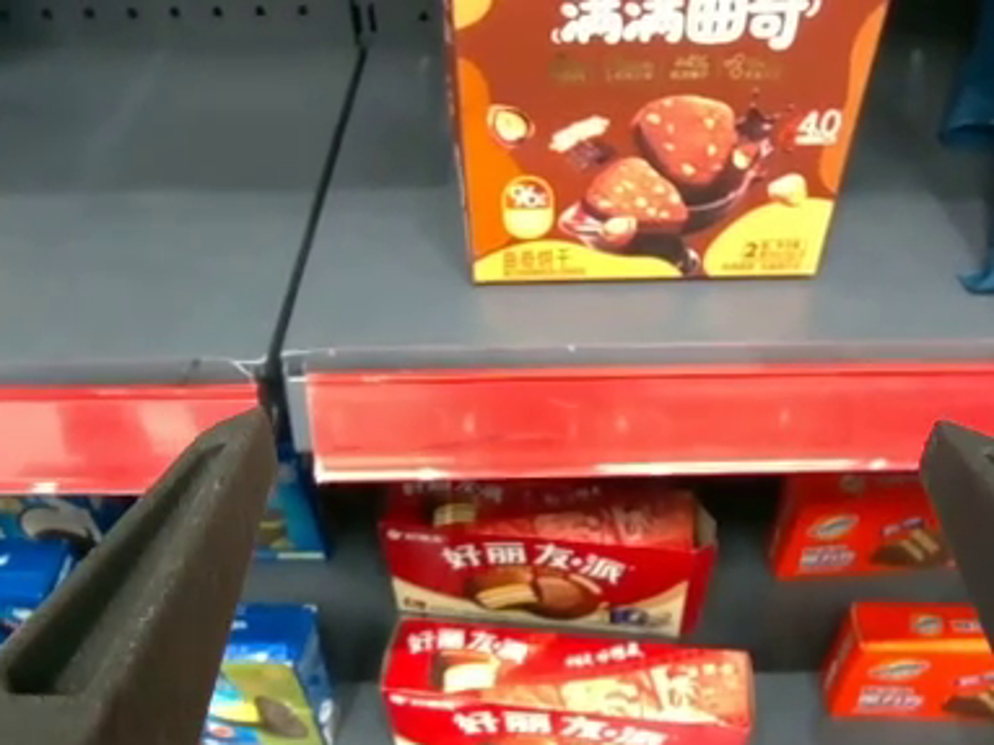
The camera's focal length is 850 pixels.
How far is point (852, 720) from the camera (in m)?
0.62
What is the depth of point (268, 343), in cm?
31.2
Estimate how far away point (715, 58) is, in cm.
26.8
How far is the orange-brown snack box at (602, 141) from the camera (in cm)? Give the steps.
True size: about 13.4 cm
Opposite edges: (458, 141), (849, 141)
Apparent size = 849 - 458 = 391 px
Distance = focal length * true size / apparent size = 850 * 13.4 / 391 = 29.1 cm
